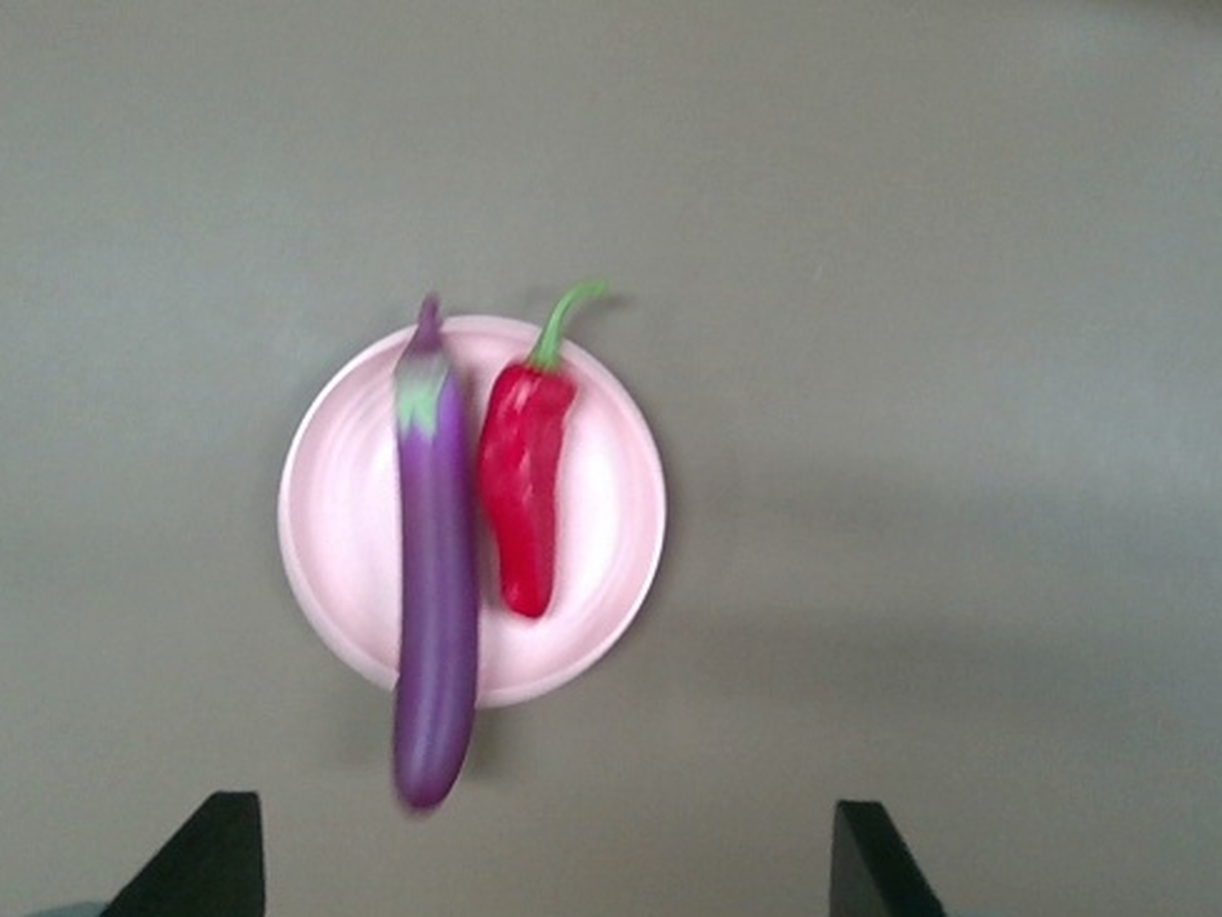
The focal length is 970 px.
- Hey, how wide's the purple eggplant? Tell me briefly.
- About 3.5 centimeters across.
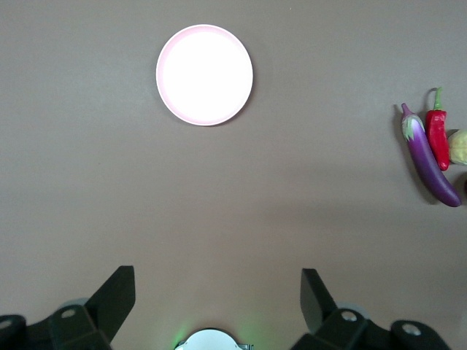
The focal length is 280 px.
- Hey, how wide's the plate at pixel (203, 69)? Tell me briefly.
- About 20.0 centimeters across.
